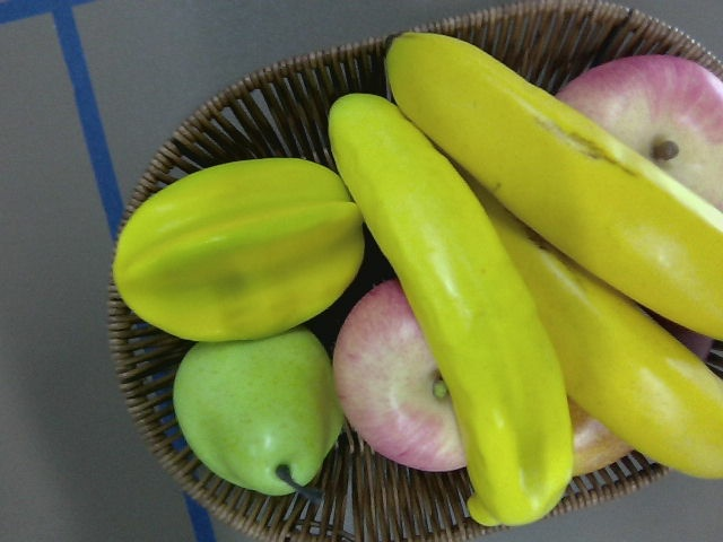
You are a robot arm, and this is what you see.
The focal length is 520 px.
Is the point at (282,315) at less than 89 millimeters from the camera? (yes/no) no
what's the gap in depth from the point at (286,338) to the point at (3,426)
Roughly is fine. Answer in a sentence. The point at (3,426) is farther by 50 millimeters.
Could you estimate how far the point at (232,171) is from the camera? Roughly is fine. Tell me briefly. Maybe 214 millimeters.
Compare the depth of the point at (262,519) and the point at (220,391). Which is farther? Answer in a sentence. That's the point at (262,519).
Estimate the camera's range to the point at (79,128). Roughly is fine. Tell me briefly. Looks like 263 millimeters.
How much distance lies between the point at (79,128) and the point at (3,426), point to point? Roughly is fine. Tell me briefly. Looks like 162 millimeters.
